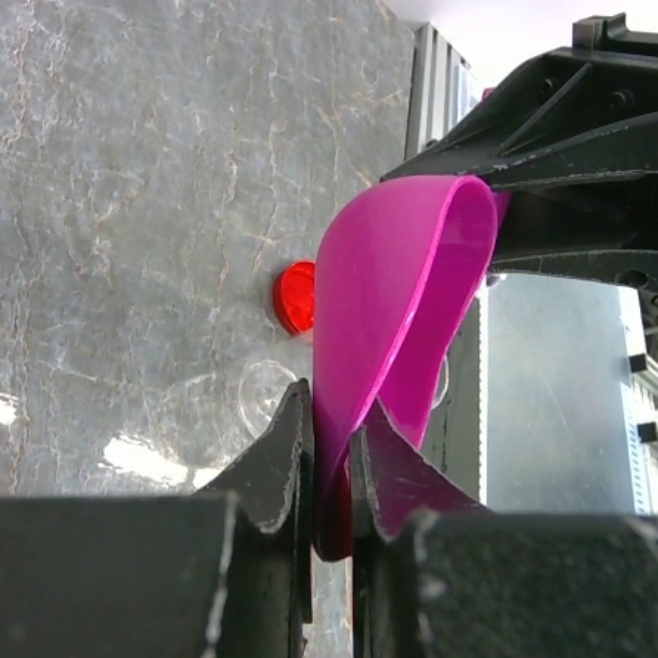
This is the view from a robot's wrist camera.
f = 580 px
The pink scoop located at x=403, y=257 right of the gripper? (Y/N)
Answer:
Y
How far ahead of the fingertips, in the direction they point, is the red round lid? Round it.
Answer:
Around 22cm to go.
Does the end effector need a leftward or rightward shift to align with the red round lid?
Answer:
Confirmed: left.
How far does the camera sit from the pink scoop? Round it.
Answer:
Maybe 13cm.
